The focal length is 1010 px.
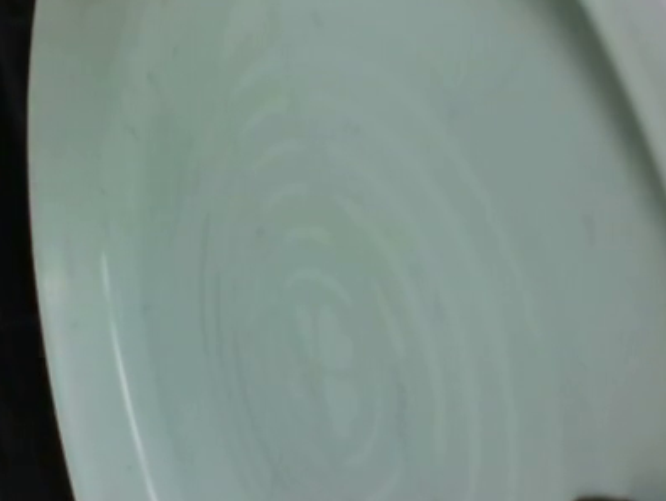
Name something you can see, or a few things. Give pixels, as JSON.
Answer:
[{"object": "plate", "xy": [366, 296]}]

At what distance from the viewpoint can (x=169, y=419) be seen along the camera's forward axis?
225 millimetres

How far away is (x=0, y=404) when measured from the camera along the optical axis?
34.0 centimetres

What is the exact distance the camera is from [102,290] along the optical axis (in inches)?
8.90

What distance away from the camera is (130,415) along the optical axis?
0.747 ft

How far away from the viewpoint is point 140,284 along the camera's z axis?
0.222m
